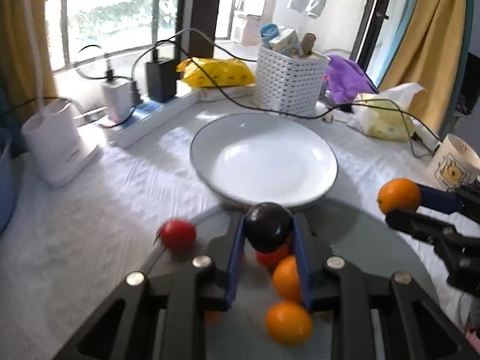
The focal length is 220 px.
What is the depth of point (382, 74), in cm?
99.2
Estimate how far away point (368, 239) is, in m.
0.223
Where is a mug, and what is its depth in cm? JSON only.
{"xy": [454, 165], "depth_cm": 27.5}
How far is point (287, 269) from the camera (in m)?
0.158
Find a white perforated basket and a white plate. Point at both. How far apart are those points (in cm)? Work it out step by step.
White perforated basket: pixel (289, 84), depth ≈ 33.2 cm
White plate: pixel (250, 157), depth ≈ 28.7 cm
Offset in the image plane ≈ 13.0 cm
Depth offset = 33.2 - 28.7 = 4.5 cm
Straight-line distance = sqrt(offset in the image plane^2 + depth offset^2) = sqrt(13.0^2 + 4.5^2) = 13.8 cm
